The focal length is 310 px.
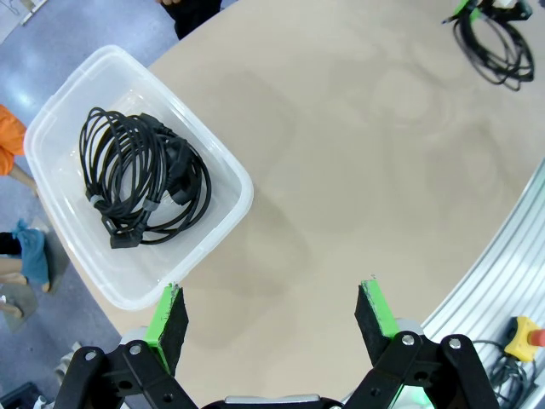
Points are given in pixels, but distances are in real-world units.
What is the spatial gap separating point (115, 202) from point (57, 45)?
2224 millimetres

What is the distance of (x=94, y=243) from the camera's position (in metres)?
0.359

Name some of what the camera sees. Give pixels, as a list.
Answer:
- clear bin (230,170)

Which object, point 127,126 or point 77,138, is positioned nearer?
point 127,126

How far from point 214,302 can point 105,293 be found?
0.154 metres

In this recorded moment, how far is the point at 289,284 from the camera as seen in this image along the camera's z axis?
0.400m

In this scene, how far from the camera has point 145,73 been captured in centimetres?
34.3

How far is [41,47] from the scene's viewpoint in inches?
66.52

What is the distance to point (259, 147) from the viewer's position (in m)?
0.432

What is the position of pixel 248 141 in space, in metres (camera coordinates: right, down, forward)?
(-0.033, -0.099, 0.434)

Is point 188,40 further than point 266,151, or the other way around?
point 188,40

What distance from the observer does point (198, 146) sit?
40.6 cm

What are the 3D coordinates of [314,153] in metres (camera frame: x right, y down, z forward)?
(0.060, -0.079, 0.424)

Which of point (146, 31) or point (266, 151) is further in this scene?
point (146, 31)

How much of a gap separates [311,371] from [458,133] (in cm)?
41.7

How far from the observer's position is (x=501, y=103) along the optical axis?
0.412 metres

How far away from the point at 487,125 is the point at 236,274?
0.464 metres

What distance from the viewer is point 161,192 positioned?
35.7 centimetres
